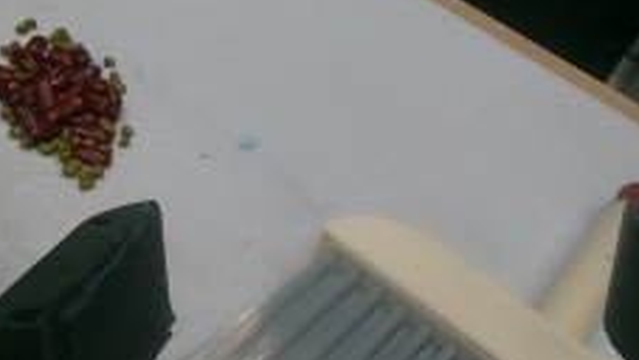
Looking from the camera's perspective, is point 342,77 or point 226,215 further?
point 342,77

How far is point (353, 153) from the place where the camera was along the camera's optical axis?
11.16 inches

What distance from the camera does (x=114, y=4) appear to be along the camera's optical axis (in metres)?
0.325

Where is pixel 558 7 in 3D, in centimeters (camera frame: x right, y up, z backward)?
(66.7, 48.0, -170.7)

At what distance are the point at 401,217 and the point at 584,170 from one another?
0.471 ft

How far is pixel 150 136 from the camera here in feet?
0.817

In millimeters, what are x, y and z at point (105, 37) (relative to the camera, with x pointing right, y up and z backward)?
(-101, 67, -296)

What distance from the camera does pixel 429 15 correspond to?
453 mm

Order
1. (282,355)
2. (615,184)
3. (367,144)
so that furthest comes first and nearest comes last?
(615,184)
(367,144)
(282,355)

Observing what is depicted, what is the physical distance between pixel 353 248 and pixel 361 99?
14.0 cm

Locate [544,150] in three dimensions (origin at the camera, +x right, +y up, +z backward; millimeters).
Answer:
(127, 16, -343)

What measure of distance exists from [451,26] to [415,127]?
0.160 m

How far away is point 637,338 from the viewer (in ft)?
0.285

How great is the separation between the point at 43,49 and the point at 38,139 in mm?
64

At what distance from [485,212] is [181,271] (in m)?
0.145

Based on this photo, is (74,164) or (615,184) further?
(615,184)

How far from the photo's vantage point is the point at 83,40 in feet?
0.948

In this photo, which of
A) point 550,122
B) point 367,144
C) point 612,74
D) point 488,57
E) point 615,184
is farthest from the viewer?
point 612,74

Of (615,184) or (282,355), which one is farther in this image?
(615,184)

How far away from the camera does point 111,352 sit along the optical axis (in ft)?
0.249

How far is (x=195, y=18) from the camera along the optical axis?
33.9 centimetres

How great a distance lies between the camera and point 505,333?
7.47 inches

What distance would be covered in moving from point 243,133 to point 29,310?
8.13 inches
